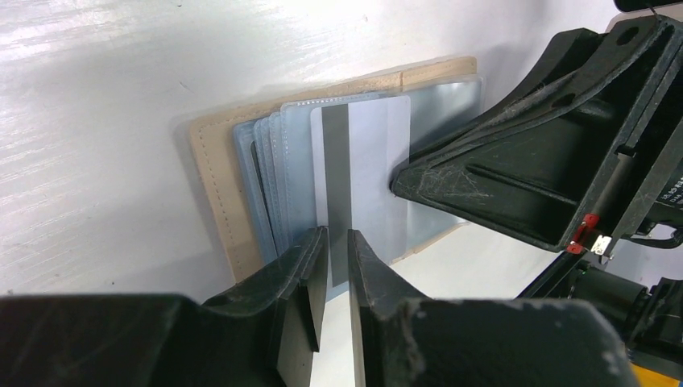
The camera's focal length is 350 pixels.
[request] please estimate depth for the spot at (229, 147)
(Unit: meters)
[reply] 0.131 meters.
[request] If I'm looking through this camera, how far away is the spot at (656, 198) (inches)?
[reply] 5.7 inches.
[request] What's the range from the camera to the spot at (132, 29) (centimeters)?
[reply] 10.6 centimeters.
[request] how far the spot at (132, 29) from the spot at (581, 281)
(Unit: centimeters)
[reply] 43.2 centimeters.
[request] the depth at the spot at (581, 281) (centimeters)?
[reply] 36.6 centimeters.
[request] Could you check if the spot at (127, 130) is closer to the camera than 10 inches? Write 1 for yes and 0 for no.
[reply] 1
